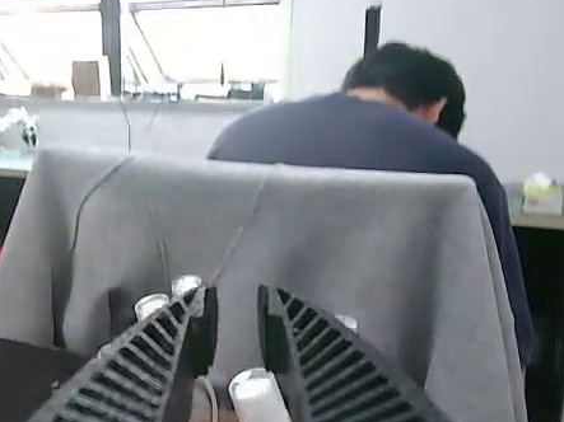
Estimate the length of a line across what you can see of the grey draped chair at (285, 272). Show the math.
True size ≈ 49.4 cm
Opposite edges: (12, 228), (511, 310)
Size in pixels = √((511 − 12)² + (310 − 228)²) = 506 px
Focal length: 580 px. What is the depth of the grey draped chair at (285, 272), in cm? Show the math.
Depth = focal length × true size ÷ size in pixels = 580 × 49.4 ÷ 506 = 56.6 cm
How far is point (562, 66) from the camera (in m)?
1.612
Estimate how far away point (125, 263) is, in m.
0.585
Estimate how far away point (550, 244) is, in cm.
148.2
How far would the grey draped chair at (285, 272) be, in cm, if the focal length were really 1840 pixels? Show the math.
Depth = focal length × true size ÷ size in pixels = 1840 × 49.4 ÷ 506 = 179.6 cm
